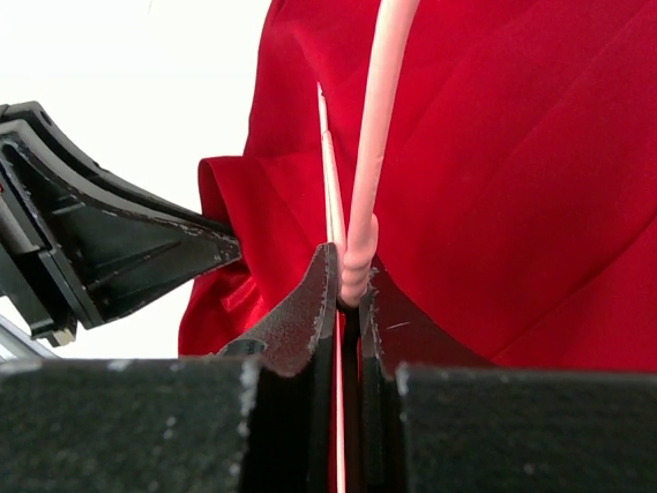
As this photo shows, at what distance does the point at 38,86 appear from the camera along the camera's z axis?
0.58 m

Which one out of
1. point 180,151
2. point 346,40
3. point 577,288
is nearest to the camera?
point 577,288

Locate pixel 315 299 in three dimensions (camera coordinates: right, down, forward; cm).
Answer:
(-0.3, 1.2, 10.4)

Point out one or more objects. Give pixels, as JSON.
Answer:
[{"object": "hanger", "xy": [381, 116]}]

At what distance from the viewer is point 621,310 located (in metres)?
0.19

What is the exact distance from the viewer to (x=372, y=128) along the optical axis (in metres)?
0.10

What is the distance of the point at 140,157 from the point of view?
42.9 centimetres

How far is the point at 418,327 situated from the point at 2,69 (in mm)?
750

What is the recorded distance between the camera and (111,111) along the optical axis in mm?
482

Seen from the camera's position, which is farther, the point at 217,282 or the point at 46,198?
the point at 217,282

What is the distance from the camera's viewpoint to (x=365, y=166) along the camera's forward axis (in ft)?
0.35

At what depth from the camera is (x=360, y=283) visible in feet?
0.38

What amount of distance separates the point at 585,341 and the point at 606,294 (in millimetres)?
23

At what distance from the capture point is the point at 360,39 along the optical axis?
28.5 centimetres

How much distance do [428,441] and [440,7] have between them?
276 mm

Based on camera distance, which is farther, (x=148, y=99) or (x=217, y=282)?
(x=148, y=99)

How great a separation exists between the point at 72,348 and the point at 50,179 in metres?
0.26

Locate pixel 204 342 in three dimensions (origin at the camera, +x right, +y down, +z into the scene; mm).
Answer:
(-84, 65, 309)
